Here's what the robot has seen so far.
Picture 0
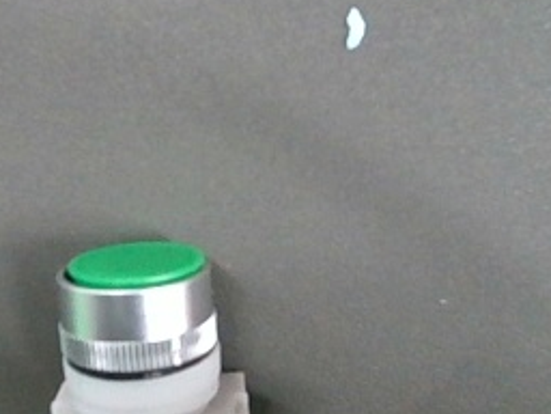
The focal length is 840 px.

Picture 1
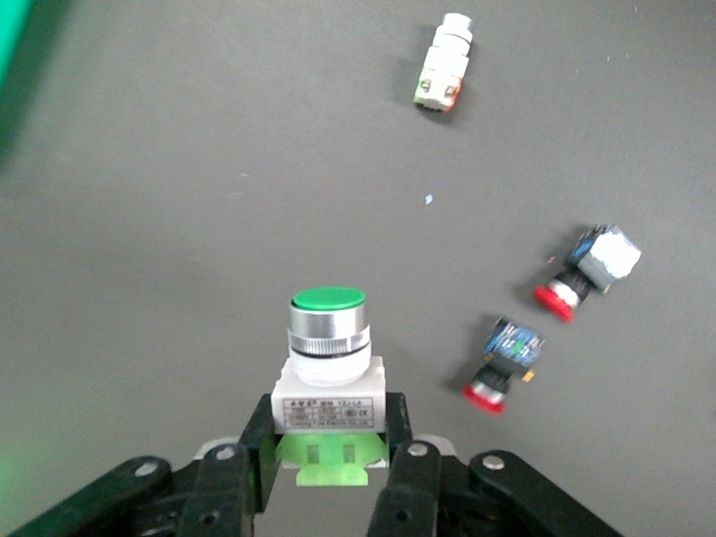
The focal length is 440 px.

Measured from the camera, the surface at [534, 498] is 10 cm away.
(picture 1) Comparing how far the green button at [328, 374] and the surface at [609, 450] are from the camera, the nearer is the green button at [328, 374].
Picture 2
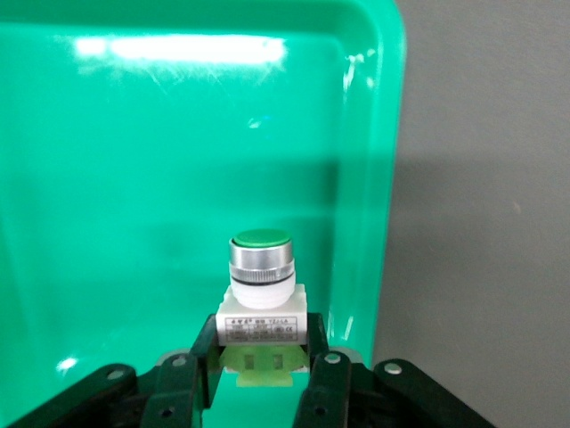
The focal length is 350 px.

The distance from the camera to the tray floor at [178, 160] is 21 cm.
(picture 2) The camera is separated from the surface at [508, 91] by 20 cm.
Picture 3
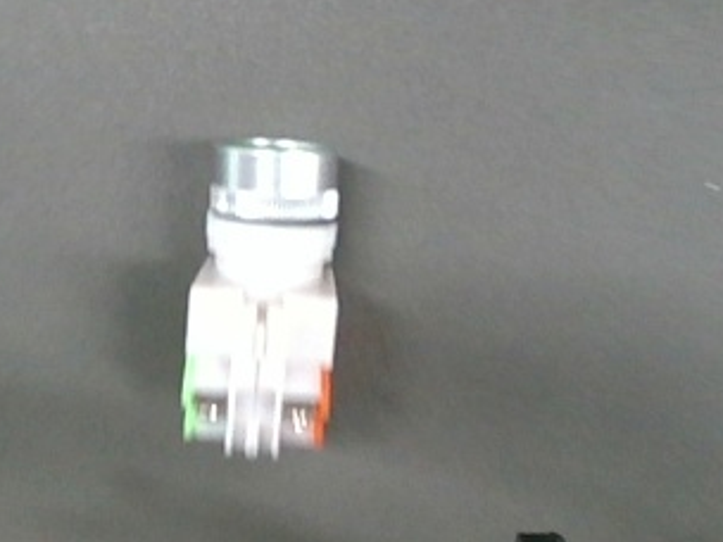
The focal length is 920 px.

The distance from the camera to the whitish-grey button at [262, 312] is 19 cm.
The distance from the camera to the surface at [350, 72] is 21 cm.
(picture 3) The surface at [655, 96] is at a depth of 22 cm.
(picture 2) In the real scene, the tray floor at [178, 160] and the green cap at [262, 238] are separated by 9 cm, point to point.
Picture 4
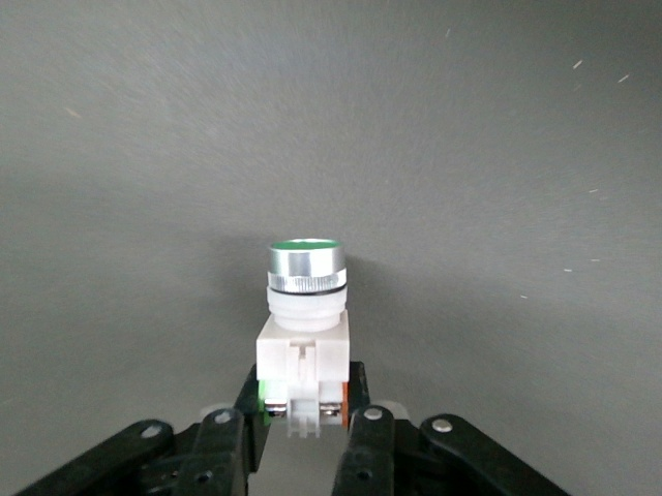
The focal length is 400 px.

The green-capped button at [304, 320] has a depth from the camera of 14 cm.
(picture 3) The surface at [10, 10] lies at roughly 20 cm from the camera.
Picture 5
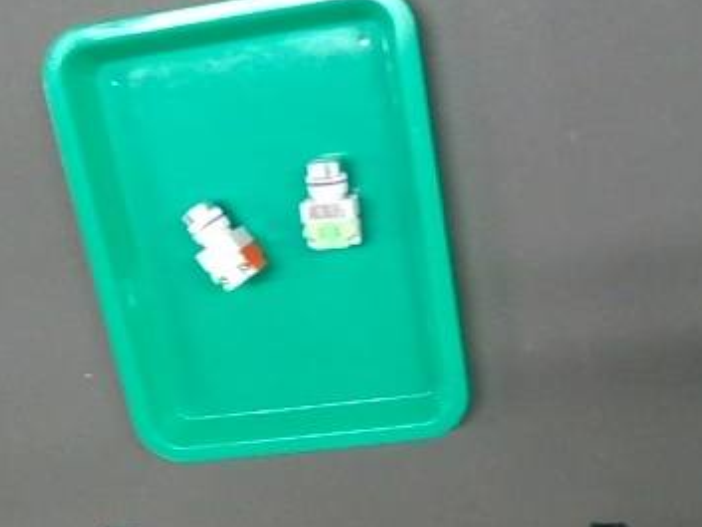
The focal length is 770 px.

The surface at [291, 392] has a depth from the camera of 62 cm.
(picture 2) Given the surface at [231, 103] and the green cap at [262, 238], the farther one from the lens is the surface at [231, 103].
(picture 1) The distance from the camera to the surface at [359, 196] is 37 cm.
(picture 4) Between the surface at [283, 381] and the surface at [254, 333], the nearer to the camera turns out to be the surface at [283, 381].
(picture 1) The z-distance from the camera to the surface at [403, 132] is 36 cm.
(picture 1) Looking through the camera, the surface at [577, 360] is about 38 cm away.
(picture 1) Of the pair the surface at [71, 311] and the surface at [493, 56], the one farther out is the surface at [71, 311].
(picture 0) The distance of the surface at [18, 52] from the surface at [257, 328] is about 7 cm.
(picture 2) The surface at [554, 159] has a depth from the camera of 22 cm.
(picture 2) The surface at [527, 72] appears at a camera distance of 20 cm.
